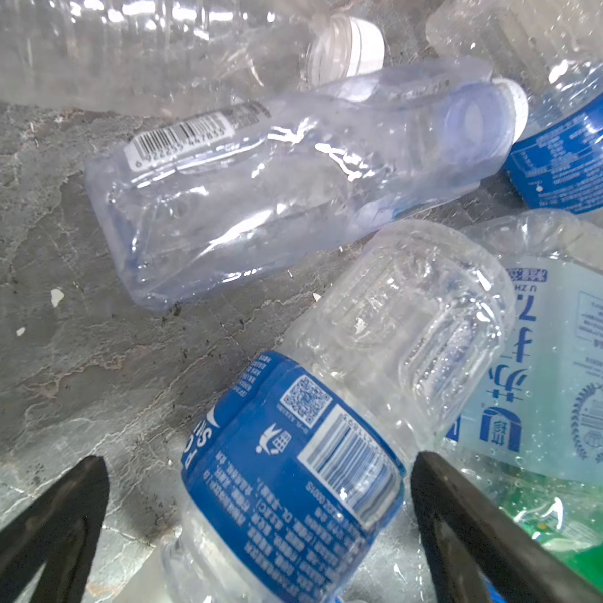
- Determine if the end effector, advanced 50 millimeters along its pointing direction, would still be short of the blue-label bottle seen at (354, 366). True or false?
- false
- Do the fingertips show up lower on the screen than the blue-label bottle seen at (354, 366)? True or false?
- true
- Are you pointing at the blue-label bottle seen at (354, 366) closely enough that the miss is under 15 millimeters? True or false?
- false
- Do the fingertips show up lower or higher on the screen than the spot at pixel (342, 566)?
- higher
